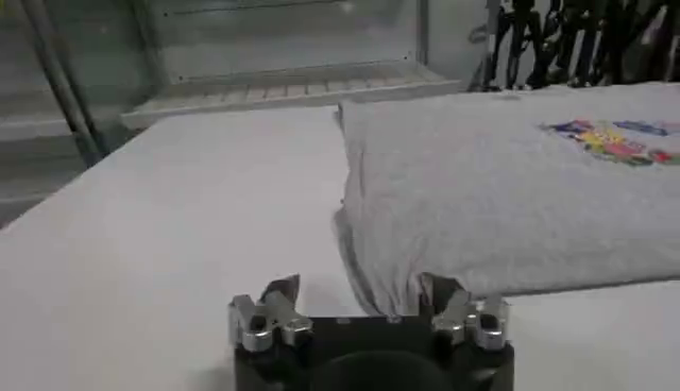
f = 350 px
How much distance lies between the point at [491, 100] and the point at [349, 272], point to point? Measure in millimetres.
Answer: about 454 millimeters
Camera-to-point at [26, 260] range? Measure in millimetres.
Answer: about 273 millimeters
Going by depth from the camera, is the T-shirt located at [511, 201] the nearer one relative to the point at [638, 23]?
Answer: yes
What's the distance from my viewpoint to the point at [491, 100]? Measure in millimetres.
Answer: about 569 millimeters
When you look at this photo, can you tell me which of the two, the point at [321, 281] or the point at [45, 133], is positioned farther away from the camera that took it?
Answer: the point at [45, 133]
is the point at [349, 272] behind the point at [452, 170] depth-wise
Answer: no
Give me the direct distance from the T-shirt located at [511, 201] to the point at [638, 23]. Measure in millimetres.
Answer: about 1391 millimeters
